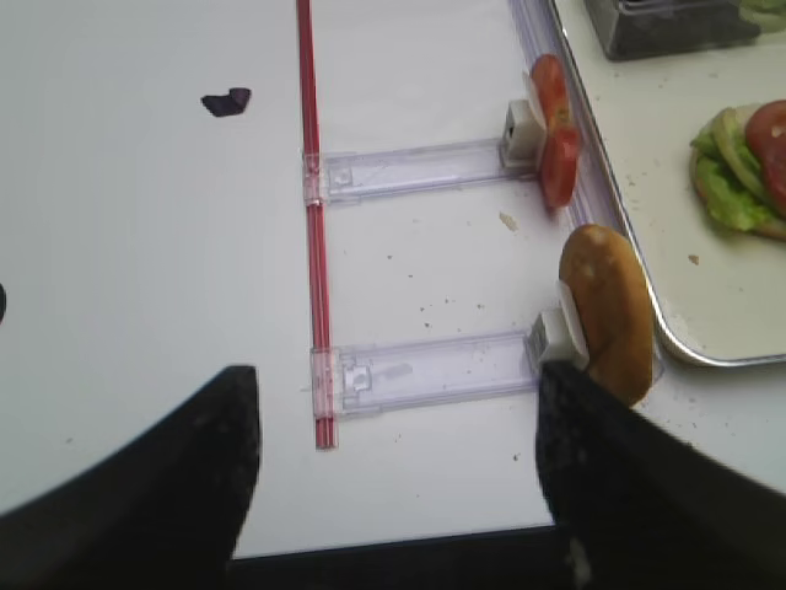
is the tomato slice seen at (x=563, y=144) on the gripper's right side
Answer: yes
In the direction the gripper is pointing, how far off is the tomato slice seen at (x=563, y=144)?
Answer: 237 millimeters
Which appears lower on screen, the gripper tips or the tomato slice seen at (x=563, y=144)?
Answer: the gripper tips
